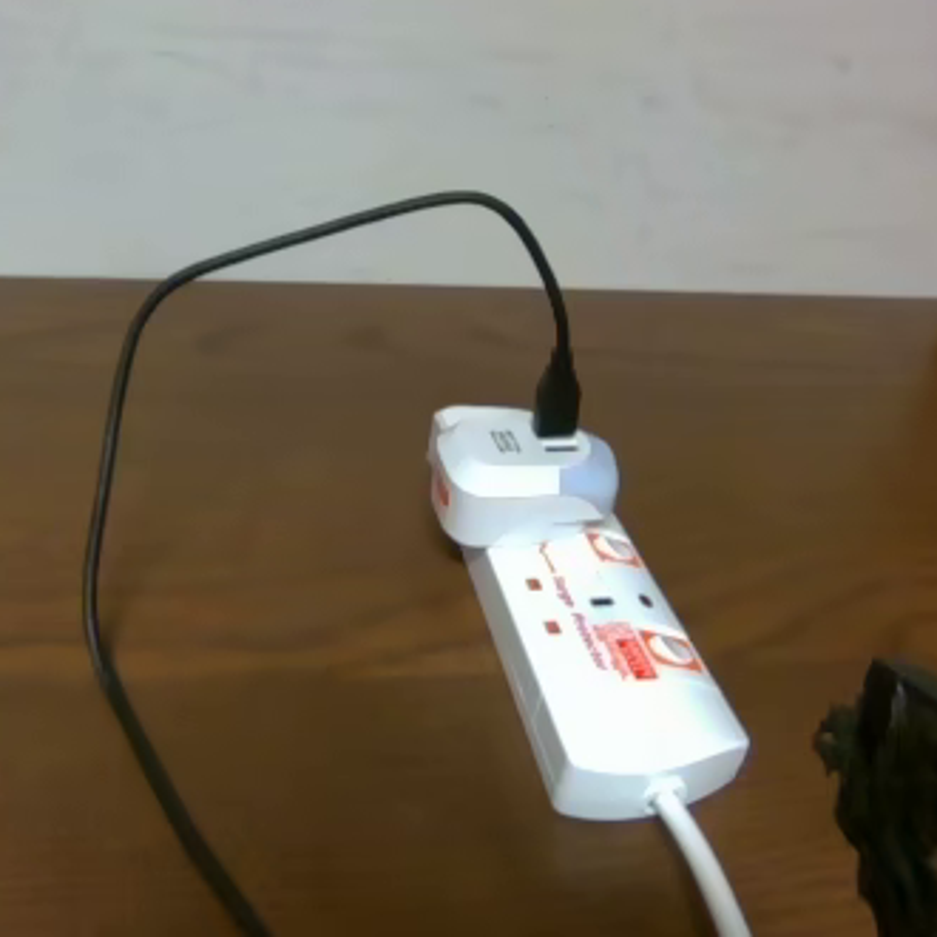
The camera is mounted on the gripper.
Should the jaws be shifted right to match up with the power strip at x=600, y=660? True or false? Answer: True
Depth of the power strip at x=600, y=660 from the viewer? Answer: About 0.296 m
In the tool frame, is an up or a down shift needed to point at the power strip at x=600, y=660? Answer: Down
